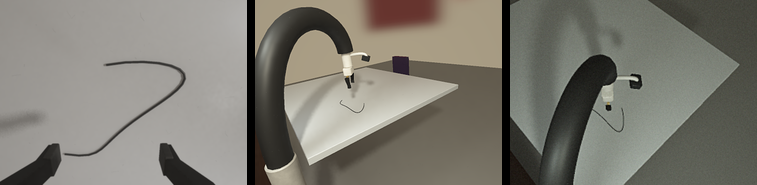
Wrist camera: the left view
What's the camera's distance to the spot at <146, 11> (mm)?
225 mm.
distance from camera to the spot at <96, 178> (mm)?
313 mm.
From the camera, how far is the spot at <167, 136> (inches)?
11.2 in.
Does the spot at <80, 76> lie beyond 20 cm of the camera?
Yes.
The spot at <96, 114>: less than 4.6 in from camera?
No.
